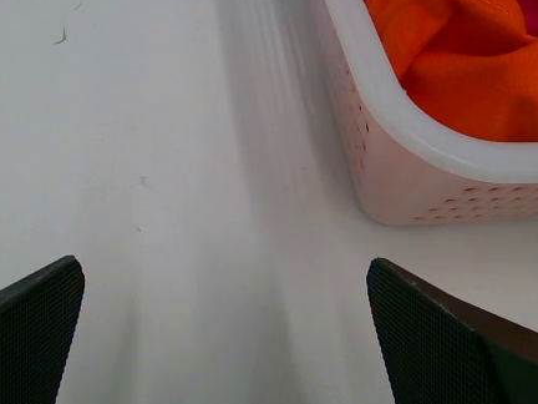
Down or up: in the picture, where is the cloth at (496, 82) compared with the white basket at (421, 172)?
Up
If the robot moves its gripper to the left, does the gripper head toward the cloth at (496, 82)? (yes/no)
No
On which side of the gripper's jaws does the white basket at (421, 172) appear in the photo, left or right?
Right
